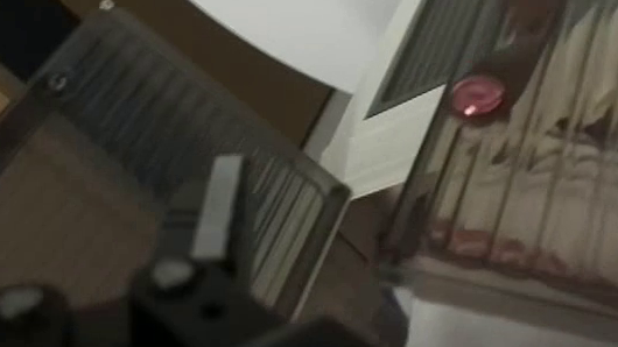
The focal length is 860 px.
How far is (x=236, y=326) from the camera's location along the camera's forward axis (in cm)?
10.7

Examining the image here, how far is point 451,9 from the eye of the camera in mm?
619

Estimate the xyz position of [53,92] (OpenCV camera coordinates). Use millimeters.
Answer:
(-149, -48, 500)

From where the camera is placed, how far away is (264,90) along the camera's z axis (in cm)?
162.0

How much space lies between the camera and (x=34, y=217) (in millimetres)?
477

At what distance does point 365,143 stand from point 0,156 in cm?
23.0

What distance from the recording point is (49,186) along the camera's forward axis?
485 mm

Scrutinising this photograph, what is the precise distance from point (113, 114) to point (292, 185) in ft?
0.396

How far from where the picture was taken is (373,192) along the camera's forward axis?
541 mm

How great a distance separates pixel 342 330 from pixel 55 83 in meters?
0.435

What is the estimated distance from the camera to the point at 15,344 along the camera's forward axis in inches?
4.07

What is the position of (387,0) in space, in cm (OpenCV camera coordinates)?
(8.1, -17.8, 86.4)

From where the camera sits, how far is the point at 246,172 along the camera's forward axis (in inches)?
6.08

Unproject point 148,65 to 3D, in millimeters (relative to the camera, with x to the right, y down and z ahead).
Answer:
(-97, -66, 518)

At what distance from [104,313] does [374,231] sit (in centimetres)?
49.0

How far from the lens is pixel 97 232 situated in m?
0.489
